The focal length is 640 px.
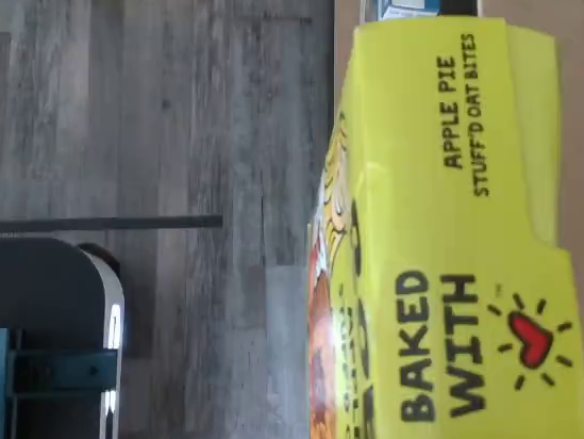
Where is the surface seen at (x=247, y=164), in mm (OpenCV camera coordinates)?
(-73, -90, 1048)

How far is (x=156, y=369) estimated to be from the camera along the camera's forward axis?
38.58 inches

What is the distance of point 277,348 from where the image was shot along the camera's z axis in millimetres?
993

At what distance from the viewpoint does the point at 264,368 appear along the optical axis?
0.987 m

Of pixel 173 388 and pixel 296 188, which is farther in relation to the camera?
pixel 296 188

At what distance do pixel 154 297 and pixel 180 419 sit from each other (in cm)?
18.7

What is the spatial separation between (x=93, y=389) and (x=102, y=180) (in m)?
0.477

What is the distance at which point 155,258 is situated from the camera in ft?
3.322

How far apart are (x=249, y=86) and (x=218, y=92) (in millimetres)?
52

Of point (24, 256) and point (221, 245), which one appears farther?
point (221, 245)

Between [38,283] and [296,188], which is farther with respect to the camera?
[296,188]

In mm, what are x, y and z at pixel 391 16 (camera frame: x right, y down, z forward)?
(126, -256, 817)

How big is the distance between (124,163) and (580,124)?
837mm

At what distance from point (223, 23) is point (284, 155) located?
0.821 feet

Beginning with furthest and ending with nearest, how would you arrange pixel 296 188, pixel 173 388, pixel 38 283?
pixel 296 188
pixel 173 388
pixel 38 283

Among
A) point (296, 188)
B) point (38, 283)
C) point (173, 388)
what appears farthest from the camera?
point (296, 188)

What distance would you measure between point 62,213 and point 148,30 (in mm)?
338

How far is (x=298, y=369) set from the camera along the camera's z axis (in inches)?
38.92

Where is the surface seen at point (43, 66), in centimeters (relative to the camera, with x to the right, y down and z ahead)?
(-41.1, -25.2, 106.8)

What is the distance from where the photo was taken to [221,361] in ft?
3.233

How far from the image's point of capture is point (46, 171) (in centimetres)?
103.4

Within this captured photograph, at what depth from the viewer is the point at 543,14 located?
32.2cm

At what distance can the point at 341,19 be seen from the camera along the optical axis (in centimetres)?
102.6
